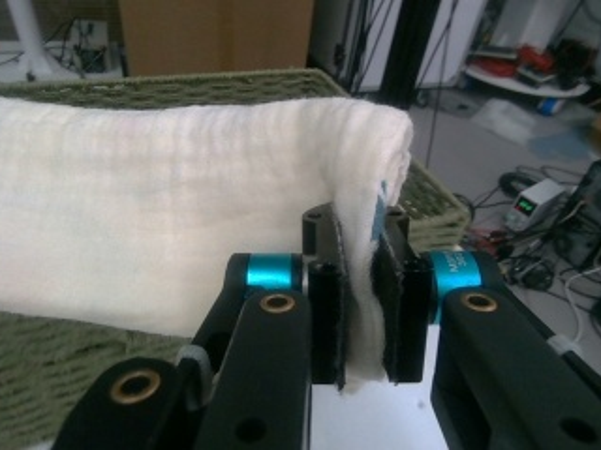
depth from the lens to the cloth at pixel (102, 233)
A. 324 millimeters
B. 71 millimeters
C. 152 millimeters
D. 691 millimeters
C.
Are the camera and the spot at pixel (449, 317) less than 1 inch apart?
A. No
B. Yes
A.
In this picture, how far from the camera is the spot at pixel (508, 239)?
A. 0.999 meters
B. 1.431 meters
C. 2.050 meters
B.
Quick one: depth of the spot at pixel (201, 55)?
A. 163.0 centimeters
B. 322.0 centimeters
A.
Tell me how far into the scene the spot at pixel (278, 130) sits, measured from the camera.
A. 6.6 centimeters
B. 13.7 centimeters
B.
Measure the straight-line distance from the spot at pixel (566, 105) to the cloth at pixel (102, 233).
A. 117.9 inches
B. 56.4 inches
A.
